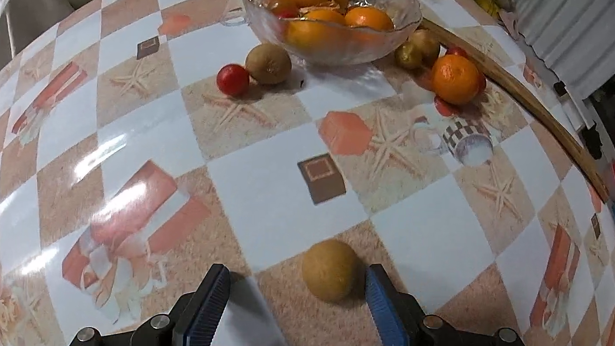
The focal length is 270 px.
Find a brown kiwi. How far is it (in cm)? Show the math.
Location: (329, 271)
Edge pixels: (308, 288), (353, 250)
Size in the image = sqrt((353 - 308)^2 + (288 - 250)^2) = 59 px
Physical size ≈ 2.7 cm
Depth = focal length * physical size / size in the image = 270 * 2.7 / 59 = 12.4 cm
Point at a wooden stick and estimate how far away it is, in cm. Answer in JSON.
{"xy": [512, 92], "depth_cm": 17.5}
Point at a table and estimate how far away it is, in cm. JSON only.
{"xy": [250, 180], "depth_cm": 14.0}
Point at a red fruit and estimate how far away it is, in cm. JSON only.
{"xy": [232, 78], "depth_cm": 14.2}
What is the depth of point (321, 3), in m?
0.157
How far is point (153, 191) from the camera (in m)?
0.134
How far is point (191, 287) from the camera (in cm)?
12.1
